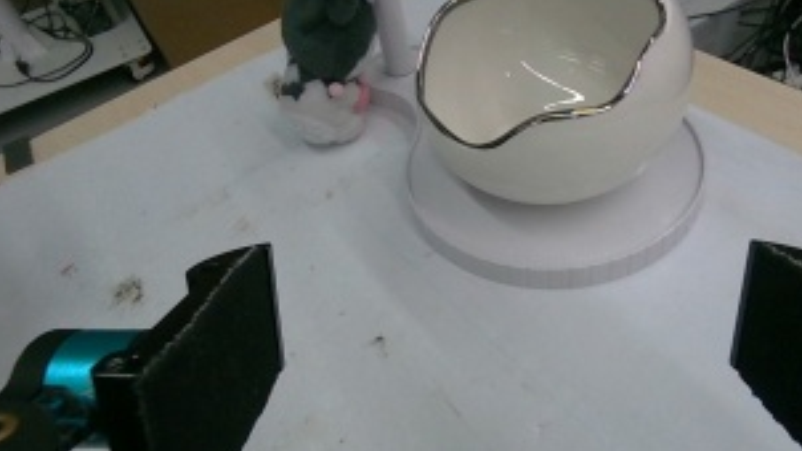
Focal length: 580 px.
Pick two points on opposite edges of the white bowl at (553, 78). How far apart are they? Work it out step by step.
True size ≈ 13.3 cm
Opposite edges: (418, 74), (689, 74)
Size in the image = 689 - 418 = 271 px
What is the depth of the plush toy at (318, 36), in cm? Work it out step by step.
True size ≈ 5.2 cm
Opposite edges: (282, 34), (369, 41)
Size in the image = sqrt((369 - 282)^2 + (41 - 34)^2) = 87 px
Distance = focal length * true size / size in the image = 580 * 5.2 / 87 = 34.7 cm
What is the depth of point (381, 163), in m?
0.37
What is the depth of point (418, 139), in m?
0.36
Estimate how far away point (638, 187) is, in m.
0.30
